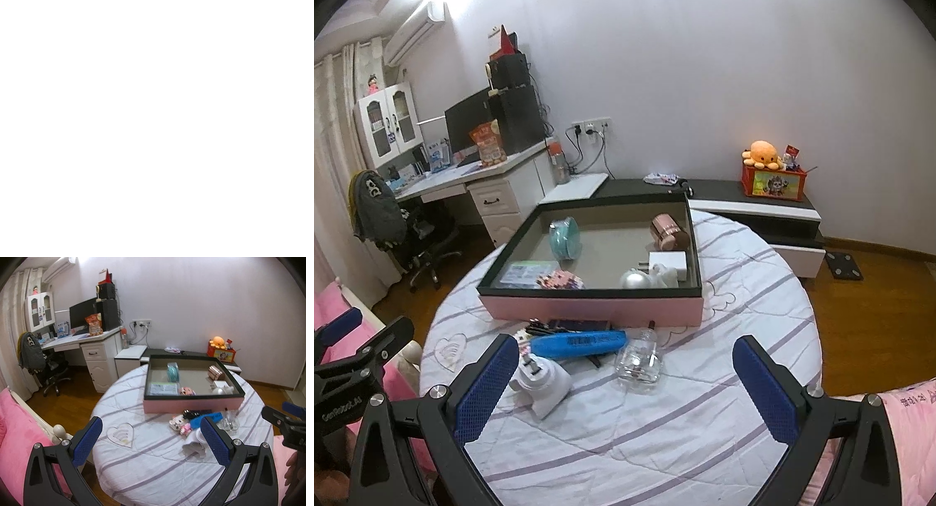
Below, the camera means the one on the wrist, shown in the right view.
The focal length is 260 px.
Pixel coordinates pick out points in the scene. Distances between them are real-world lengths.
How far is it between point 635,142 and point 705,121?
41.1cm

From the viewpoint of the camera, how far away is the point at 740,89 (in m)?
1.03

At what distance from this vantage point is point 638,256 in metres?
0.38

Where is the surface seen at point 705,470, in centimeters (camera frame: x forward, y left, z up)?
(14.5, -6.7, -17.6)

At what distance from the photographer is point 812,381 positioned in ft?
0.61

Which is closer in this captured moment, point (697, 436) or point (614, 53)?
point (697, 436)

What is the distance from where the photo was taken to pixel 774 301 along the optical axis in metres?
0.28

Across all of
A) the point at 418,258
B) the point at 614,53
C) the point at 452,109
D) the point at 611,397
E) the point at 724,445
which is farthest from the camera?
the point at 418,258

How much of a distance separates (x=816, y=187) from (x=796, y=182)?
0.34 m

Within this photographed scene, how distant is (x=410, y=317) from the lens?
4.404ft

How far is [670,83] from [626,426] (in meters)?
1.41

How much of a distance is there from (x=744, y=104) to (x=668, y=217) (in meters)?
1.15

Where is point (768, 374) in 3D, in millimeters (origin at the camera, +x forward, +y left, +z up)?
(73, -51, -42)

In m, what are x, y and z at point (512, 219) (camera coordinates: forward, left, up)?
(1.236, 0.587, 0.179)

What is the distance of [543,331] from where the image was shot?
0.853 feet

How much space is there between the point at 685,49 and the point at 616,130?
62.3cm

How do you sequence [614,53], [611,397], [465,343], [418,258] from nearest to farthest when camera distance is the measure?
1. [611,397]
2. [465,343]
3. [614,53]
4. [418,258]

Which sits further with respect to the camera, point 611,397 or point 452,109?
point 452,109

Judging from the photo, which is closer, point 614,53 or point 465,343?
point 465,343

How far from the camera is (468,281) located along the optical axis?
394 mm

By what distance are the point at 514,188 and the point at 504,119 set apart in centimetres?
39.5

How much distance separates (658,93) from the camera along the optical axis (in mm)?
1165

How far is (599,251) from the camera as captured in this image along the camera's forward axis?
40.8 centimetres
